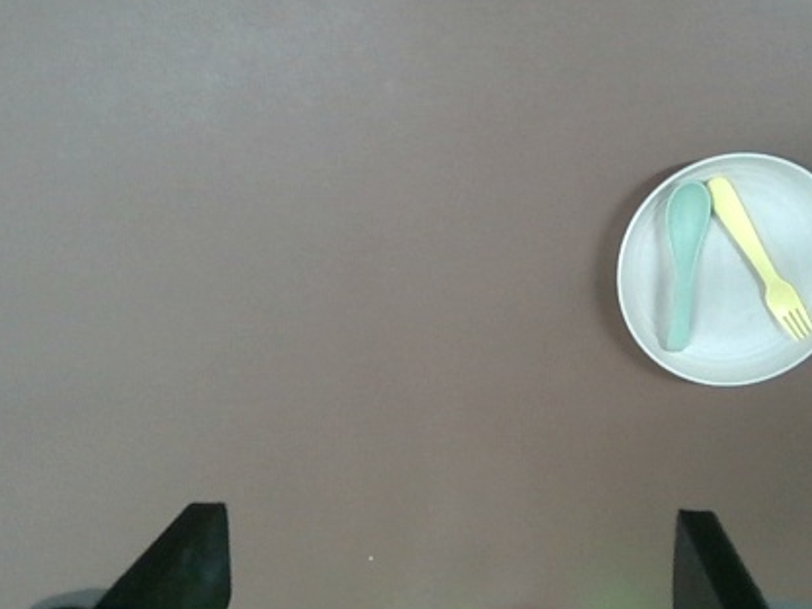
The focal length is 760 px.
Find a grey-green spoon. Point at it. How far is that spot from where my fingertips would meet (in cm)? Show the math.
Where the fingertips would meet: at (452, 554), depth ≈ 16.4 cm
Grey-green spoon: at (691, 200), depth ≈ 62.2 cm
Ahead = object depth − fingertip depth = 62.2 − 16.4 = 45.8 cm
Right of the fingertips ≈ 16.8 cm
Down from the fingertips ≈ -11.8 cm
Total distance = √(ahead² + right² + down²) = √(45.8² + 16.8² + (-11.8)²) = 50.2 cm
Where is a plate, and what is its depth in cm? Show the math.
Position in the image: (738, 346)
Opposite edges: (685, 168), (786, 370)
Apparent size = √((786 − 685)² + (370 − 168)²) = 226 px
True size ≈ 19.8 cm
Depth = focal length × true size ÷ apparent size = 760 × 19.8 ÷ 226 = 66.6 cm
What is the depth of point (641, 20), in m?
0.601
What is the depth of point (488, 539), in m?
0.705
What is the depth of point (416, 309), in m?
0.655
